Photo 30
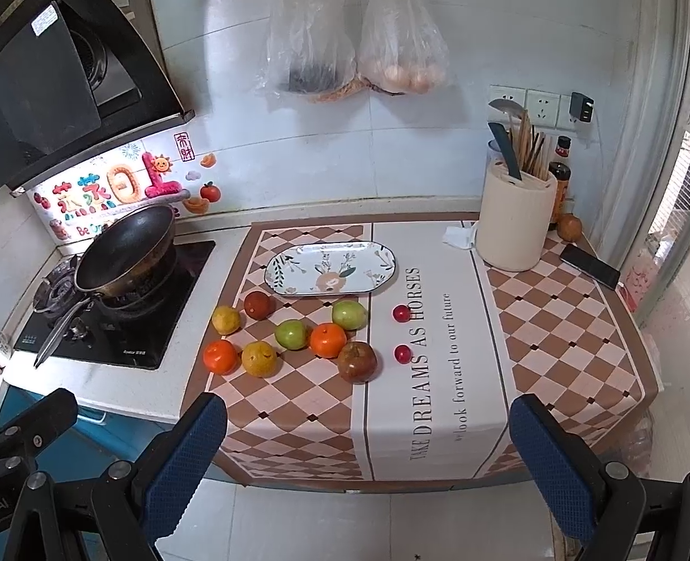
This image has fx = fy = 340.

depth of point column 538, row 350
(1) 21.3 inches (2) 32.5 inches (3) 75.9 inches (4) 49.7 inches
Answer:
1
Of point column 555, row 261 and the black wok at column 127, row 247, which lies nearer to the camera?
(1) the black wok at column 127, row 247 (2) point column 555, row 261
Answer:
2
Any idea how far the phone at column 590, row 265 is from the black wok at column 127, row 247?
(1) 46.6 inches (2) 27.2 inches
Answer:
1
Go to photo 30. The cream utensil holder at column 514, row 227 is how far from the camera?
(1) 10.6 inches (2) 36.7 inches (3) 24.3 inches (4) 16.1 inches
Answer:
3
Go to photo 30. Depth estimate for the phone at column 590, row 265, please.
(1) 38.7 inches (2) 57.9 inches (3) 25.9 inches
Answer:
3
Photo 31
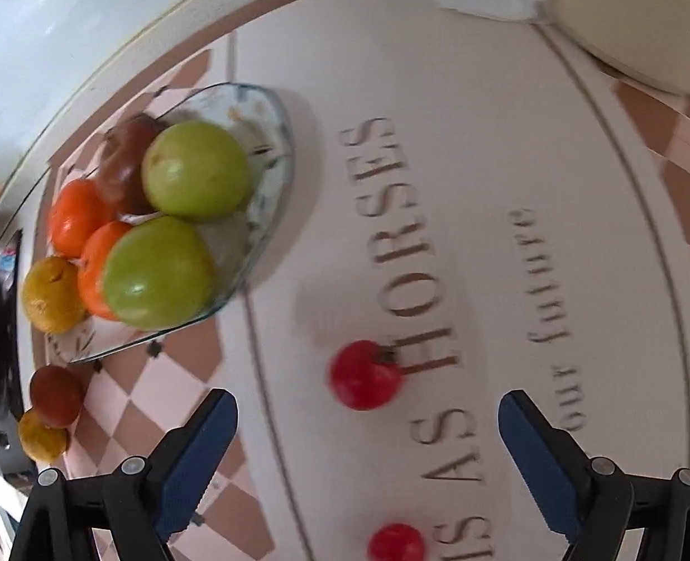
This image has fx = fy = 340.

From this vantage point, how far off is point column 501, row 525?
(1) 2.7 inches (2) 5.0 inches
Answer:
2
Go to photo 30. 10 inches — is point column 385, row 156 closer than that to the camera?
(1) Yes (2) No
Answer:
2
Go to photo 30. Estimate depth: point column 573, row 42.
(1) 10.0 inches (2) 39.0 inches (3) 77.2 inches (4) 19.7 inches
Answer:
4
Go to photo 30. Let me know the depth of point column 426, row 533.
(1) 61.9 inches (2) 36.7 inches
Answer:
2
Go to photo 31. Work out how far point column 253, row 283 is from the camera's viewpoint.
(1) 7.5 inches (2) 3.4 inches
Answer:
1
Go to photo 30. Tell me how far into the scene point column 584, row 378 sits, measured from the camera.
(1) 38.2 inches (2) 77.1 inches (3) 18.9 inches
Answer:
3
